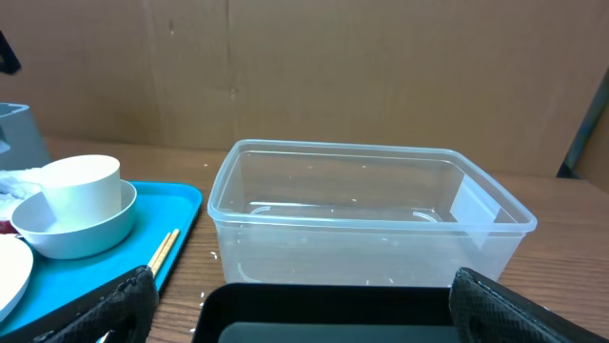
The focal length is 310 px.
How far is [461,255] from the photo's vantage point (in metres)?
0.295

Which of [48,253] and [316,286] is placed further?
[48,253]

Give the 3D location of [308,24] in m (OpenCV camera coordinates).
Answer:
(0.012, -0.248, 0.523)

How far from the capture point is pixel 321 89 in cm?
57.1

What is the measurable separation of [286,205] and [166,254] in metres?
0.180

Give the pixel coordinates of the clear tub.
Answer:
(370,219)

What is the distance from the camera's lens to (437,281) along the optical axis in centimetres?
31.6

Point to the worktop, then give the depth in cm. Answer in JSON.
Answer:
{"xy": [562, 276], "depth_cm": 36.4}

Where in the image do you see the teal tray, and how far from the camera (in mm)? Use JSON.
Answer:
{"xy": [143, 229], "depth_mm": 391}

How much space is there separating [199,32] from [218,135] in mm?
192

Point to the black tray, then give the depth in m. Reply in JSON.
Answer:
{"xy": [314, 290], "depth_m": 0.270}

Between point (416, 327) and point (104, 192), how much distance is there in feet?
1.114

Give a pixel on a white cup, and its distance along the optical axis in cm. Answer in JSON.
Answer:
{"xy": [81, 183], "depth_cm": 31.0}

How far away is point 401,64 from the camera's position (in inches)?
21.39

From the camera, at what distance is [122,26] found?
54.1 cm

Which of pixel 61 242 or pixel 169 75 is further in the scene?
pixel 169 75

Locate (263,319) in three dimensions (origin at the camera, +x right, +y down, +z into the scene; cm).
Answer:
(-3.5, 13.6, 28.0)

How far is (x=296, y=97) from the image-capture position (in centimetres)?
58.2

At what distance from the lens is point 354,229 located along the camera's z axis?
0.888 ft

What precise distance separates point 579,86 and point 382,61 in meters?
0.355

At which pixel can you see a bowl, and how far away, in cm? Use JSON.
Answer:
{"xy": [72, 233], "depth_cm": 30.7}

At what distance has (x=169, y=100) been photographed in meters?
0.598

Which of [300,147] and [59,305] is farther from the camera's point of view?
[300,147]
